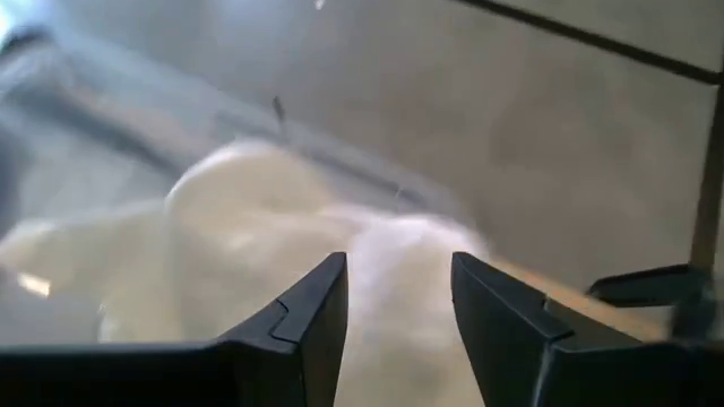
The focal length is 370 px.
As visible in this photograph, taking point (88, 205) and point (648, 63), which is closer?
point (88, 205)

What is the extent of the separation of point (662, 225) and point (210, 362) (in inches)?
62.95

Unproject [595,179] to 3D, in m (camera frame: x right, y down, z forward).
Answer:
(0.820, -0.091, 1.299)

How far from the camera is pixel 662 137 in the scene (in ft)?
4.451

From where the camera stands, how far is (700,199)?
128.3 cm

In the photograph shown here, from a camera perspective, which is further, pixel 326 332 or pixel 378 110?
pixel 378 110

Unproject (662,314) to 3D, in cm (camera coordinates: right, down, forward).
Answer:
(23.8, 8.8, 29.1)

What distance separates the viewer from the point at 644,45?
4.895 feet

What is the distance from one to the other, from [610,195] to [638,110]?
39.3cm

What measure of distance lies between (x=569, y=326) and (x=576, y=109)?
1580 mm

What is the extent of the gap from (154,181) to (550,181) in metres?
1.289

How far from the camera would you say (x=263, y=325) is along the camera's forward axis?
63mm

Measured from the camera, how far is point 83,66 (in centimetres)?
36.3

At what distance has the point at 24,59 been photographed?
34.9 cm

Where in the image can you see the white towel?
(272,260)

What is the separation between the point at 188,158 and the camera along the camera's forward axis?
331 mm

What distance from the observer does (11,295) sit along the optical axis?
29.2cm
